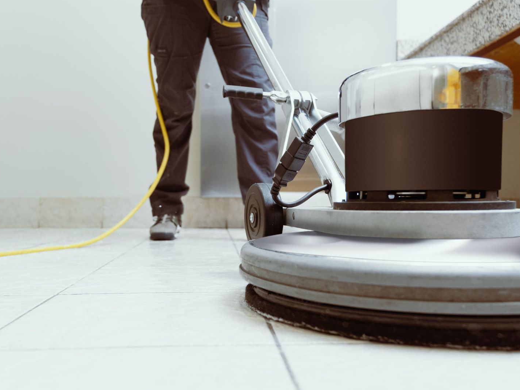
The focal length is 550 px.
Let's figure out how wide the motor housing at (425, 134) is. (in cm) 19.4 centimeters, roughly.
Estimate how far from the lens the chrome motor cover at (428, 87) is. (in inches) Roughly 23.1 inches from the viewpoint.
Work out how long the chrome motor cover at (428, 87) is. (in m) Somewhere around 0.185 meters.
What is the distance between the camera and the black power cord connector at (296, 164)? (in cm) Around 83.1 centimeters.
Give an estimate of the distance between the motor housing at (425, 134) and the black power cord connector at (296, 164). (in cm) The distance is about 26.2 centimeters.
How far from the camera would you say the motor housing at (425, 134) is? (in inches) I'd estimate 23.4 inches.
